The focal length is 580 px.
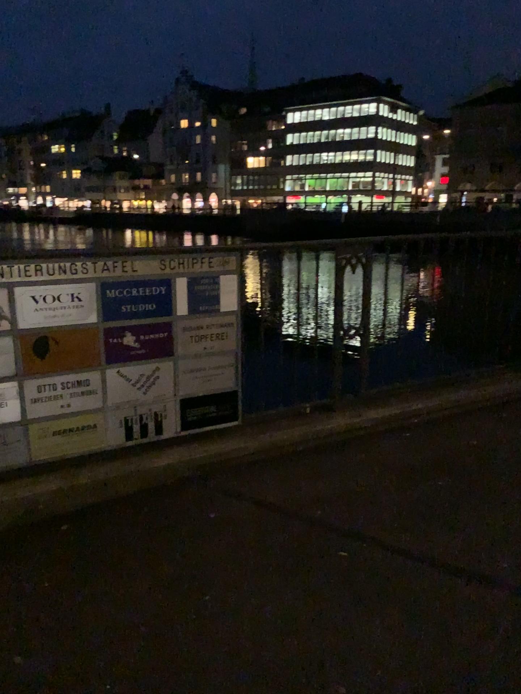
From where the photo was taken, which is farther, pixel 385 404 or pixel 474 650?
pixel 385 404

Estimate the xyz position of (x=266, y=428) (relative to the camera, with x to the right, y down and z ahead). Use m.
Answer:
(0.04, 0.49, 3.20)

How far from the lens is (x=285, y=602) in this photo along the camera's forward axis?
196 centimetres

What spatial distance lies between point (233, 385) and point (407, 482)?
98 cm

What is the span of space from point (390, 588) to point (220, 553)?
66 cm

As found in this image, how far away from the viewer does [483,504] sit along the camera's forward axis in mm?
2553

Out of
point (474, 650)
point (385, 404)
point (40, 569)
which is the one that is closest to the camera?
point (474, 650)

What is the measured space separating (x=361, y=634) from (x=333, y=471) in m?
1.12

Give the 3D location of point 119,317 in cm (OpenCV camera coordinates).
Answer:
(-64, -10, 264)

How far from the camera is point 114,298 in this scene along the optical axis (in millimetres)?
2609

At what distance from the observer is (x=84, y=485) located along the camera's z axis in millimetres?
2637

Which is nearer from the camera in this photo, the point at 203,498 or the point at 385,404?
the point at 203,498

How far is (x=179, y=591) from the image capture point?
204cm

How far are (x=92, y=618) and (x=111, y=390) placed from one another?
41.1 inches

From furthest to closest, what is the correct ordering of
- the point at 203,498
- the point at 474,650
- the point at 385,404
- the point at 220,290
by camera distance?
the point at 385,404, the point at 220,290, the point at 203,498, the point at 474,650

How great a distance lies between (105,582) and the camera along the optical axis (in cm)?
210

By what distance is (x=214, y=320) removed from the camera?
2867 millimetres

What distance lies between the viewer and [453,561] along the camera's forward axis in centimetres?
215

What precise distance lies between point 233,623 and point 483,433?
2.04 m

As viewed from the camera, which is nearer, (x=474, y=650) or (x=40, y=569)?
(x=474, y=650)

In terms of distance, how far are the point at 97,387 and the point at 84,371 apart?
0.33ft

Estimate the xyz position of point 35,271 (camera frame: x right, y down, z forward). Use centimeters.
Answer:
(-95, -29, 243)

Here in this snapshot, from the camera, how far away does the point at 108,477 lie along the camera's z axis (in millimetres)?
2709
